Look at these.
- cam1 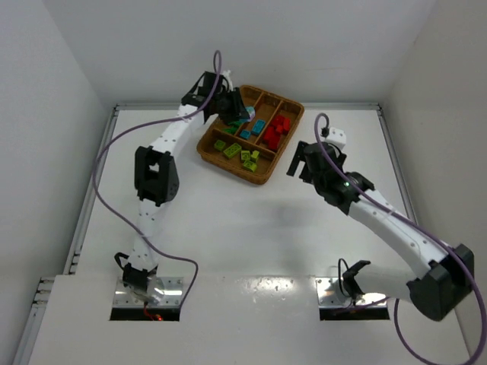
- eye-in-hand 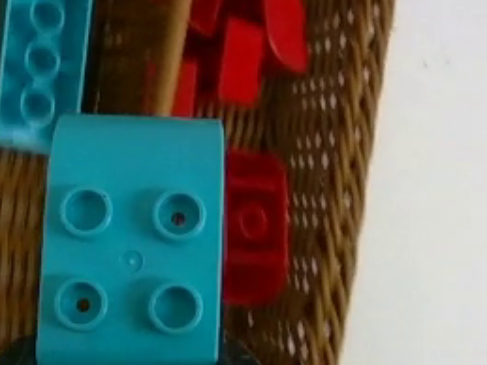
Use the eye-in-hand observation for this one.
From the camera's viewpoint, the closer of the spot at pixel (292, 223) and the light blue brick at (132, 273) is the light blue brick at (132, 273).
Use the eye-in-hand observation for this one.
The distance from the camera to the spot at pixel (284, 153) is thirty-three centimetres.
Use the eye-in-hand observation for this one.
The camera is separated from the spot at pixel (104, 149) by thirteen centimetres.
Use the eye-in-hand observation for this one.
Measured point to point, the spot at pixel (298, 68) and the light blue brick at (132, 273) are twenty centimetres apart.
